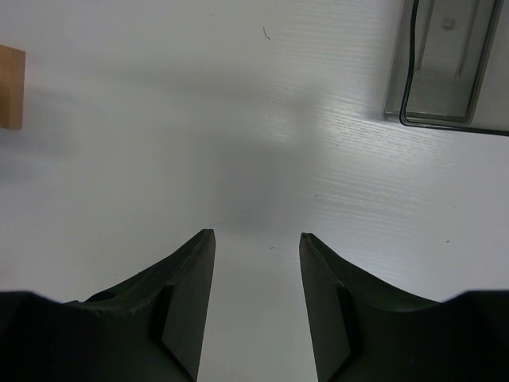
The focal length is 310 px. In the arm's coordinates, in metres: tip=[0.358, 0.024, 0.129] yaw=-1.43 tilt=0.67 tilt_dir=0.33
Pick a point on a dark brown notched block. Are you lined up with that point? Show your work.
Dark brown notched block: pixel (8, 107)
Going straight down, the gripper lands at: (278, 187)
Error right in the image ≈ -0.255 m
Error up in the image ≈ 0.075 m
Image right, in the arm's axes = (cos(yaw), sin(yaw)) = (cos(-1.43), sin(-1.43)) = (0.140, -0.990)
Image up, in the arm's axes = (-sin(yaw), cos(yaw)) = (0.990, 0.140)
Move = error right × image right + error up × image up = -0.255 × (0.140, -0.990) + 0.075 × (0.990, 0.140) = (0.039, 0.263) m
Goal = tip + move = (0.358, 0.024) + (0.039, 0.263) = (0.397, 0.287) m
Distance to move = √(0.039² + 0.263²) = 0.266 m
Lined up (within 0.02 m)? 0.266 ≥ 0.02, so no
